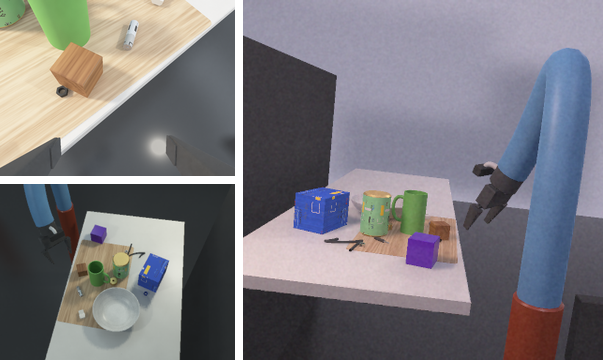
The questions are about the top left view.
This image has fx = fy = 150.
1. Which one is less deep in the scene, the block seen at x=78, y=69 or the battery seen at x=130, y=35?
The block.
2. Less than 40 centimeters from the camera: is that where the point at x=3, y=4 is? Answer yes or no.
Yes.
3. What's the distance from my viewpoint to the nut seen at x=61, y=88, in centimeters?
Roughly 19.6 centimeters.
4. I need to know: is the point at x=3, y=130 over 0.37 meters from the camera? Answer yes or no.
No.
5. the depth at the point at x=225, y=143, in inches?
Roughly 37.8 inches.
